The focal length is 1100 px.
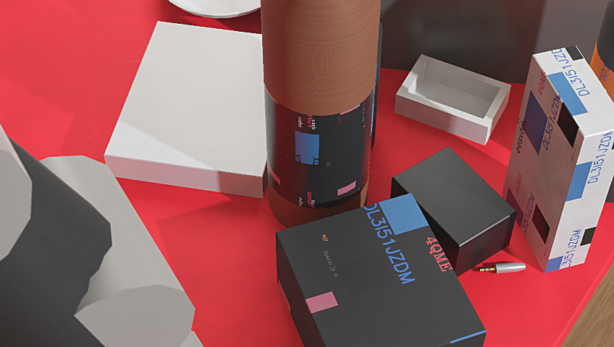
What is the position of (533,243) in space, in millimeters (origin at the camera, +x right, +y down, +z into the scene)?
(193, 59, 934)

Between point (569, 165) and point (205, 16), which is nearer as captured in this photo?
point (569, 165)

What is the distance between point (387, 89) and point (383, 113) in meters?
0.032

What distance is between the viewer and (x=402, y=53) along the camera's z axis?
1.066 meters

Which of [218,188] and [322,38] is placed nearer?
[322,38]

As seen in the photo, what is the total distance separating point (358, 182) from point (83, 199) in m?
0.429

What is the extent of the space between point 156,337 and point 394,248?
1.143 ft

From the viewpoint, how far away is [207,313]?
90.1 cm

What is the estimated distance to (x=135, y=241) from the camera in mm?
525

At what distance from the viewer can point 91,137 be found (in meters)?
1.025

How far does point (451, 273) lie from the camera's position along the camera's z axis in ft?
2.757

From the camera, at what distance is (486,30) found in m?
1.025

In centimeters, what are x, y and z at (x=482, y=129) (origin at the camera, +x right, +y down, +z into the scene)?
(16.1, -4.0, 100.5)

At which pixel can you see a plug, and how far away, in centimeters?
(505, 267), 92.1 centimeters

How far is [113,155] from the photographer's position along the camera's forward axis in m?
0.971

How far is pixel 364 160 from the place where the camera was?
906mm

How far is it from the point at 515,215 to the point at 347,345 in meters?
0.203

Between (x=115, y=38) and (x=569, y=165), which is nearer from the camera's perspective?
(x=569, y=165)
